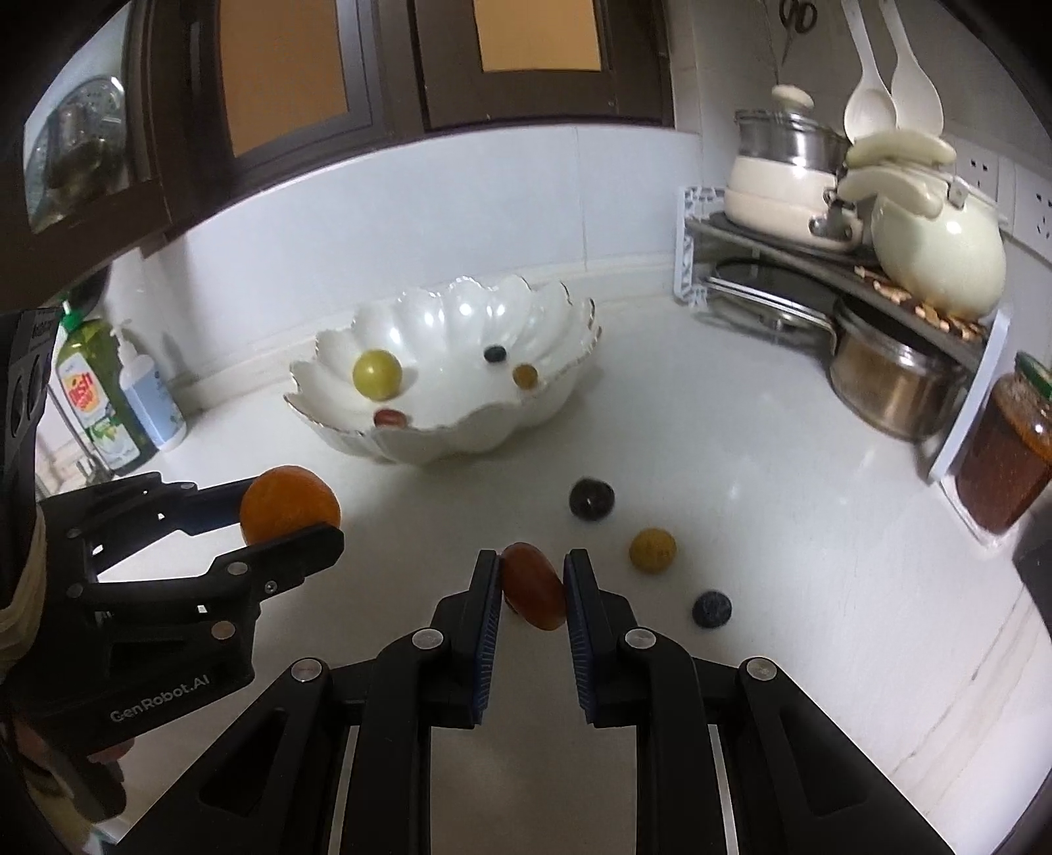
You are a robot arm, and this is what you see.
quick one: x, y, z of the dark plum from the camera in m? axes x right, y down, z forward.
(0.037, 0.029, 0.247)
